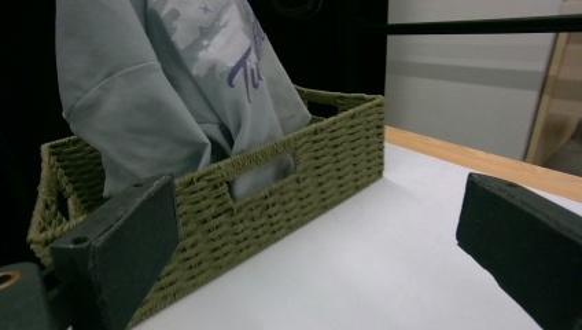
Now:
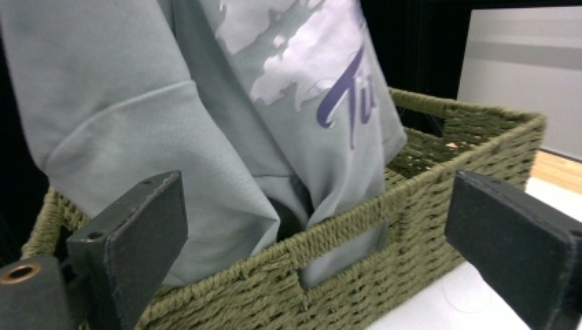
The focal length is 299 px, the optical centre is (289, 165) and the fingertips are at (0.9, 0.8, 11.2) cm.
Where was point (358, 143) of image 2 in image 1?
[254, 100]
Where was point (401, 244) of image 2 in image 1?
[296, 175]
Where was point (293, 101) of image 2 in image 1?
[215, 74]
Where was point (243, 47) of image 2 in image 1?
[187, 45]
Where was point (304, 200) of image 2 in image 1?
[229, 140]
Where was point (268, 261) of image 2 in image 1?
[208, 174]
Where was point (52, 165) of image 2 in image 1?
[75, 112]
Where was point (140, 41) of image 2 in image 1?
[132, 40]
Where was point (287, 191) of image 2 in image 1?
[218, 133]
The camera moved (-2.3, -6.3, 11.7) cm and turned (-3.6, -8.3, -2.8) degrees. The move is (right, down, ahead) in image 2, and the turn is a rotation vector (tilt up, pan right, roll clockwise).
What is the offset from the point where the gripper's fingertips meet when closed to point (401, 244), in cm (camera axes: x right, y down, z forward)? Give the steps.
In image 1: (296, 175)
Lens distortion: small
Without the rotation = (296, 175) rotated by (3.6, 8.3, 2.8) degrees = (340, 158)
Parallax in y = 158 - 244 = -86 px
Pixels from centre = 158 - 165 = -7 px
Depth = (focal length * move down - pixels from centre * move ahead) / parallax = (299 * (-6.3) - (-7) * 11.7) / (-86) = (-1883.7 - (-81.9)) / (-86) = -1801.8 / (-86) = 21.0 cm
Right of the camera = (x - centre x) * depth / focal length = (401 - 289) * 21.0 / 299 = 7.9 cm
Down from the camera = (y - centre y) * depth / focal length = (244 - 165) * 21.0 / 299 = 5.5 cm
Offset = (right, down, depth) - fingertips = (7.9, 5.5, 21.0) - (0.9, 0.8, 11.2) = (7.0, 4.7, 9.8) cm
Between the fingers? no
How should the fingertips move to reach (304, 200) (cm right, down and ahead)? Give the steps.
In image 1: (229, 140)
Lens distortion: small
Without the rotation = (229, 140) rotated by (3.6, 8.3, 2.8) degrees = (275, 120)
Parallax in y = 120 - 200 = -80 px
Pixels from centre = 120 - 165 = -45 px
Depth = (focal length * move down - pixels from centre * move ahead) / parallax = (299 * (-6.3) - (-45) * 11.7) / (-80) = (-1883.7 - (-526.5)) / (-80) = -1357.2 / (-80) = 17.0 cm
Right of the camera = (x - centre x) * depth / focal length = (304 - 289) * 17.0 / 299 = 0.9 cm
Down from the camera = (y - centre y) * depth / focal length = (200 - 165) * 17.0 / 299 = 2.0 cm
Offset = (right, down, depth) - fingertips = (0.9, 2.0, 17.0) - (0.9, 0.8, 11.2) = (0.0, 1.2, 5.8) cm
Between the fingers? no
